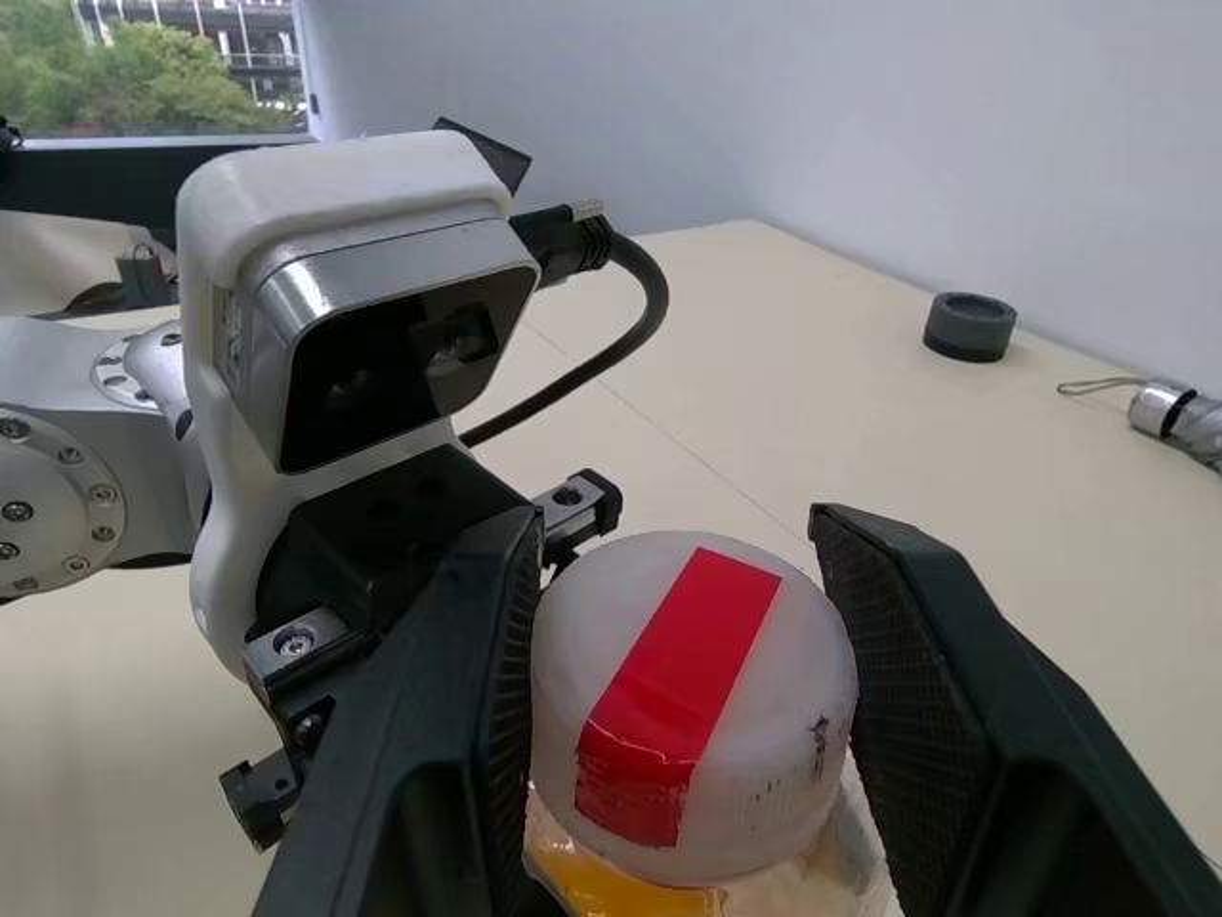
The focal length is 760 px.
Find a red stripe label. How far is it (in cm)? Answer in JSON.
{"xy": [652, 725], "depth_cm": 7.5}
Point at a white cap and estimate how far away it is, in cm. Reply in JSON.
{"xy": [694, 673], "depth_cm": 8.0}
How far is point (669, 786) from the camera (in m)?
0.073
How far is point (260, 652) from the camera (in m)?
0.128
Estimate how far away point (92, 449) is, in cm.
18.1
